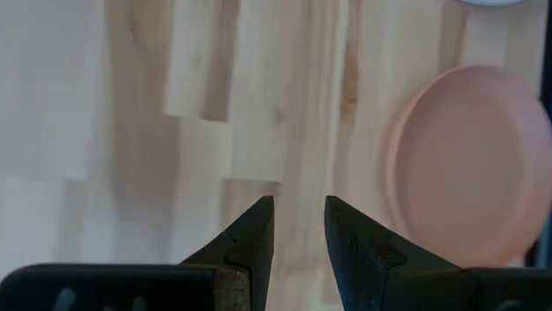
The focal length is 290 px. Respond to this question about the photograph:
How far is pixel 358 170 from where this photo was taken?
9.43 inches

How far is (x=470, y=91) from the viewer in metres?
0.270

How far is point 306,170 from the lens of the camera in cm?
22.7

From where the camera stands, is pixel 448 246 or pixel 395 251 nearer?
pixel 395 251

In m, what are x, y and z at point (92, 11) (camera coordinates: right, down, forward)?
(-0.119, -0.093, 0.185)

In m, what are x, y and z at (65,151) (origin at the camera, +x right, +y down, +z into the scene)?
(-0.135, -0.003, 0.182)

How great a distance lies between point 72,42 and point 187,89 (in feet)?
0.246

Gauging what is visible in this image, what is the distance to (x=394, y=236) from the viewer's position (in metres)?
0.073

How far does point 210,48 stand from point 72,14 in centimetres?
8.7

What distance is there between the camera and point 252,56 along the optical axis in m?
0.215

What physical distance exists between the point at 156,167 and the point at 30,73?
0.306ft

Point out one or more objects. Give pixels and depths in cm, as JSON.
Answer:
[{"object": "terracotta plate", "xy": [474, 166], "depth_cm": 27.4}]

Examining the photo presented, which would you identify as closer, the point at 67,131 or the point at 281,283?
the point at 67,131

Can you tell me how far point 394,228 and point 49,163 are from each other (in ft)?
0.864

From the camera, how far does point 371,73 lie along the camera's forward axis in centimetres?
24.2

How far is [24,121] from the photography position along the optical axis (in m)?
0.176

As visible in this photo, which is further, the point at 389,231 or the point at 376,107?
the point at 376,107

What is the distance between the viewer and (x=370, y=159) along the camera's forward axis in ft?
0.795
